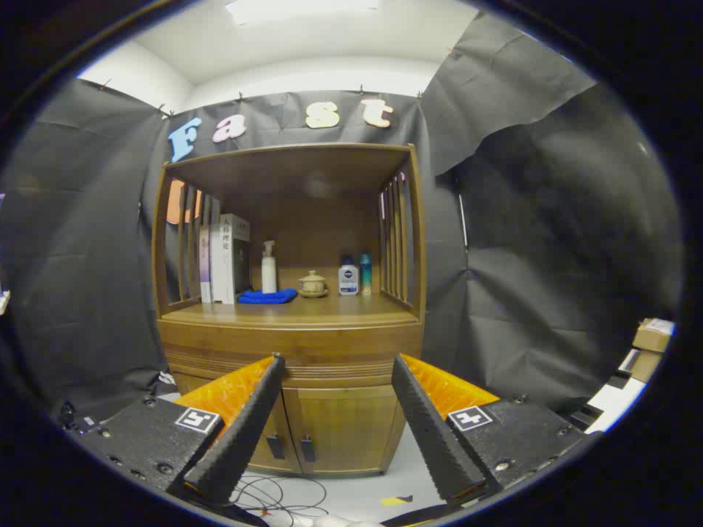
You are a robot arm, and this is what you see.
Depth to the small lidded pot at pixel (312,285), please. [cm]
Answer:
67 cm or so.
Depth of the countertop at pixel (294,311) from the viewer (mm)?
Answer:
Close to 512 mm.
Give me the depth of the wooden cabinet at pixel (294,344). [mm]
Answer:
That's 394 mm.
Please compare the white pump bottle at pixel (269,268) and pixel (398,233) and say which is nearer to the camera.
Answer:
Should be pixel (398,233).
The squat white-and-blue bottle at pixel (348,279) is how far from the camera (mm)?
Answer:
724 mm or so.
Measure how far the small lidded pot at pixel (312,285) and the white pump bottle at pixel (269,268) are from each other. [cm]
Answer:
Around 15 cm.
